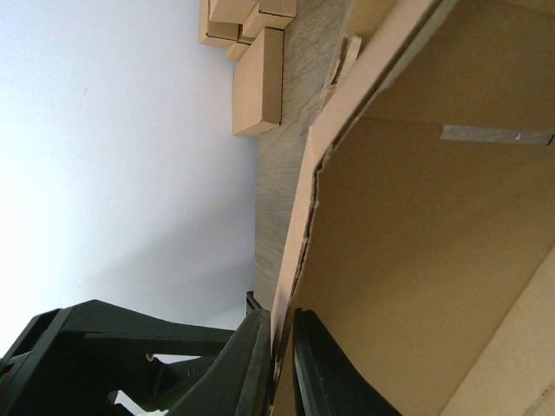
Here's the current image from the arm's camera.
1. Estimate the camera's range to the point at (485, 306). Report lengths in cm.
14.7cm.
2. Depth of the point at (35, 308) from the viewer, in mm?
Roughly 596mm.
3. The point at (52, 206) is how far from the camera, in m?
Somewhere near 0.587m.
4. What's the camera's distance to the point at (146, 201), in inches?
Estimated at 25.3in.
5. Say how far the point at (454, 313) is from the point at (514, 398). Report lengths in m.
0.066m or so.
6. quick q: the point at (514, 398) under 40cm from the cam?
Yes
